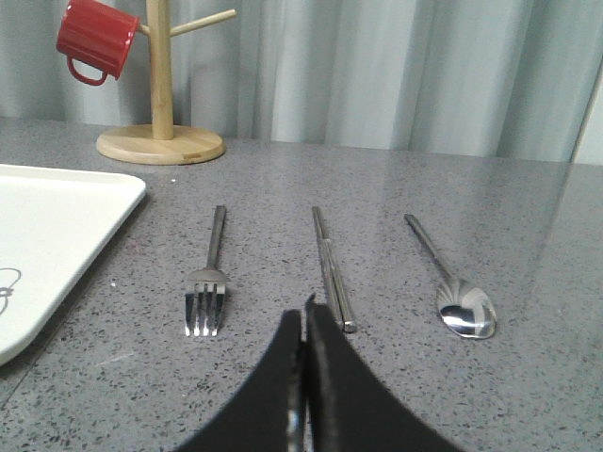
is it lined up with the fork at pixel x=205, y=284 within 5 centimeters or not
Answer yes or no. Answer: No.
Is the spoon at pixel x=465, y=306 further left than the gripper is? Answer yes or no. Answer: No.
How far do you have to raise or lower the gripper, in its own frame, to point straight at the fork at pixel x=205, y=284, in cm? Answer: 6.9 centimeters down.
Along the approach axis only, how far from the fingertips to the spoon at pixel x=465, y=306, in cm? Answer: Approximately 16.1 centimeters.
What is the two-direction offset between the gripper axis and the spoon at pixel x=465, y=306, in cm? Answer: 10.2 centimeters right / 8.8 centimeters down.
